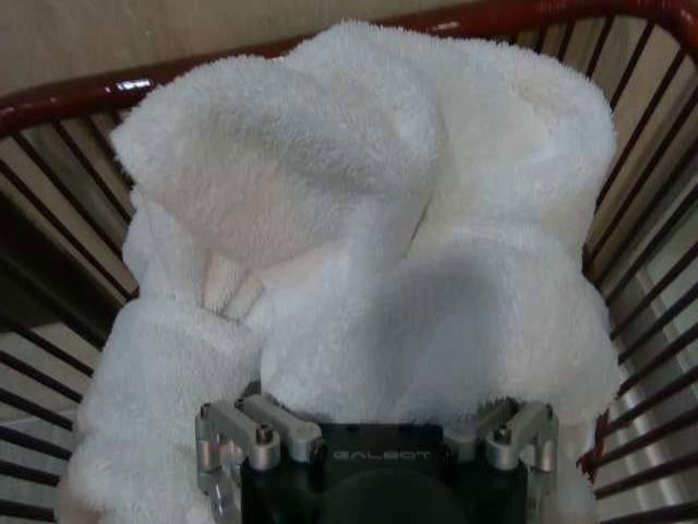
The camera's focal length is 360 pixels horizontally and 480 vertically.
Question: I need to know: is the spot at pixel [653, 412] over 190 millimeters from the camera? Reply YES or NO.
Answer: YES

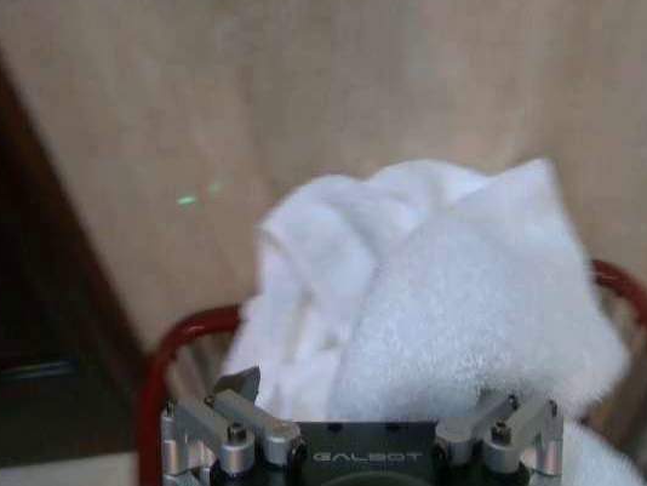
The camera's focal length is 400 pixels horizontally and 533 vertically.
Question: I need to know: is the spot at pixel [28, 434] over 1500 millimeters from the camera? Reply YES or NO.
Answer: NO

